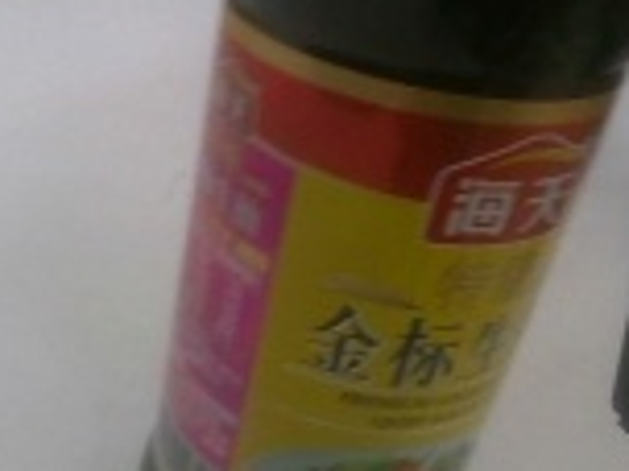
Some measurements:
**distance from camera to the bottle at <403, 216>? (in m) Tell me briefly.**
Looks like 0.131 m.

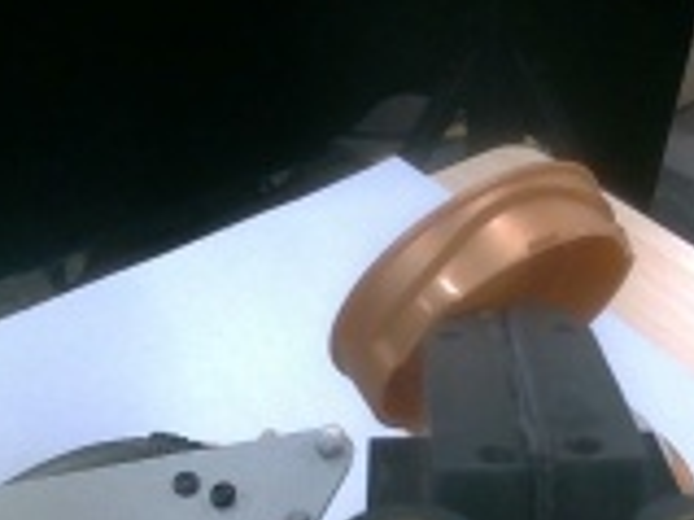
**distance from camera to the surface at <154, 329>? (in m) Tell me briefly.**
Looks like 0.511 m.

